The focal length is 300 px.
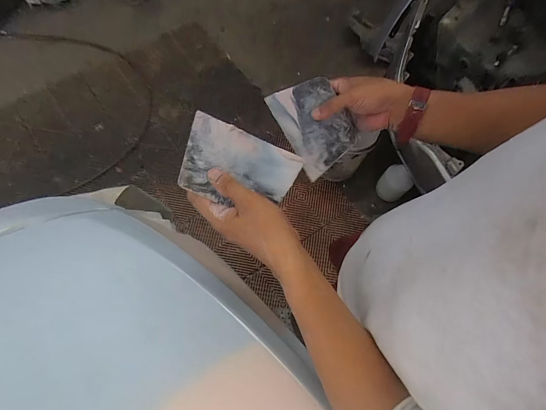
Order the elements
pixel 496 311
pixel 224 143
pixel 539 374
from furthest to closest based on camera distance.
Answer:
pixel 224 143
pixel 496 311
pixel 539 374

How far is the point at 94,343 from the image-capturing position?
43.8 cm

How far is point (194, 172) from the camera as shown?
36.9 centimetres

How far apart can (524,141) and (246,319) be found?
1.225 feet

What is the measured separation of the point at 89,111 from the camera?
1.830m

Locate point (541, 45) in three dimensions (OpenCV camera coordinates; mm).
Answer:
(747, -439, 859)

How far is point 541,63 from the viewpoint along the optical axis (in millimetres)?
856

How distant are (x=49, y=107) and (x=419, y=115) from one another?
2053 millimetres

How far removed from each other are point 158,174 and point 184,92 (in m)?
0.478

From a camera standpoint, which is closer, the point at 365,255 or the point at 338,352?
the point at 338,352

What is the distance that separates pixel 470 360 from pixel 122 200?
0.657 meters

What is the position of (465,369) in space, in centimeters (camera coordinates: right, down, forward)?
(12.6, 10.7, 18.8)

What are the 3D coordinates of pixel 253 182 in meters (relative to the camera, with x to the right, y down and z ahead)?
(-0.024, -0.026, 0.381)

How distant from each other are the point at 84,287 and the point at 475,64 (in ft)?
3.932

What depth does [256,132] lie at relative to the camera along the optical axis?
1.892 metres

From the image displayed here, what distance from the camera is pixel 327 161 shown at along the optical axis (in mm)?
495

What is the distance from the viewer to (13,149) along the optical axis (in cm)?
169.5

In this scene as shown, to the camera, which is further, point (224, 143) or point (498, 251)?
point (224, 143)

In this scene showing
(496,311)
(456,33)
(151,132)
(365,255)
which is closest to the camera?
(496,311)

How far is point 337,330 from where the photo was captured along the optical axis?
318 mm

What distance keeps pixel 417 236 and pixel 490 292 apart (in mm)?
132

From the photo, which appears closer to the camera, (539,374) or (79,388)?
(539,374)

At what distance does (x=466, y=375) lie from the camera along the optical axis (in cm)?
18.6
